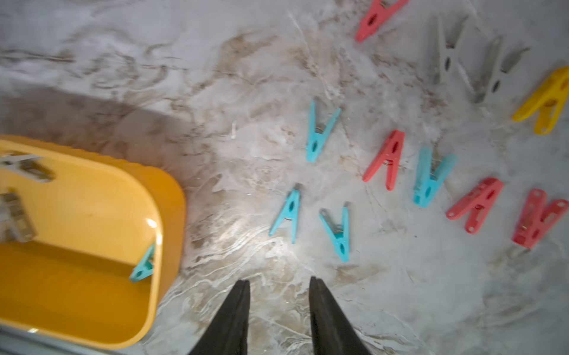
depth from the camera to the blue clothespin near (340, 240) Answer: 0.214 m
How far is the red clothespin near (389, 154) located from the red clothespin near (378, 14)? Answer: 0.118 m
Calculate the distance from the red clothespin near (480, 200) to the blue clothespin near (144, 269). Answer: 0.366 m
